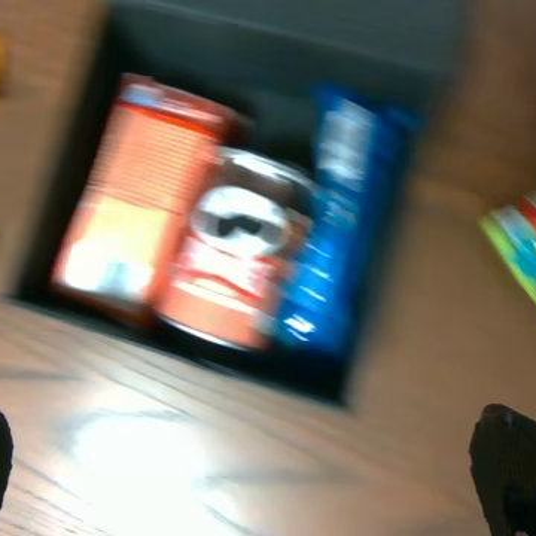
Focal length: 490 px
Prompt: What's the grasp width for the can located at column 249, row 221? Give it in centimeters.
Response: 6.1 cm, roughly.

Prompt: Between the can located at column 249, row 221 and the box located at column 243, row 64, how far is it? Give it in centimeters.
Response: Roughly 10.5 cm in a straight line.

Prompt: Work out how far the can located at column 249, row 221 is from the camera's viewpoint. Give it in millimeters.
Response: It's roughly 260 mm from the lens.

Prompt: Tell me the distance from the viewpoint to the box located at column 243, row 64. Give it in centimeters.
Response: It's roughly 29.5 cm from the lens.

